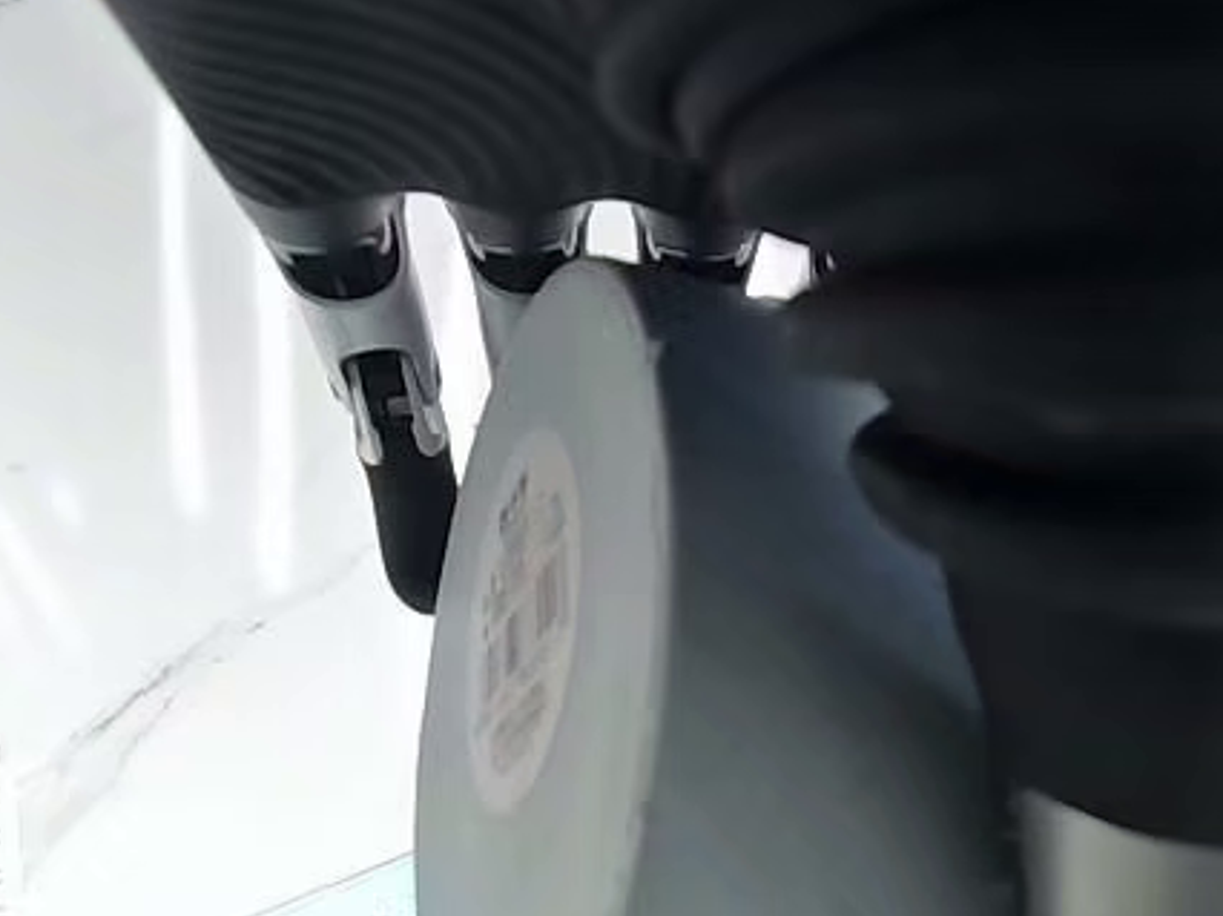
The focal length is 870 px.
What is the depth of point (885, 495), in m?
0.066
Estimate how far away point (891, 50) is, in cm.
4.8
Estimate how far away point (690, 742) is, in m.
0.069
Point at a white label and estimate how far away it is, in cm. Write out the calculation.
Location: (526, 607)
Endpoints: (505, 812), (543, 432)
Size in pixels = √((543 - 505)² + (812 - 432)²) = 382 px
Physical size ≈ 4.3 cm
Depth = focal length × physical size / size in pixels = 870 × 4.3 / 382 = 9.8 cm
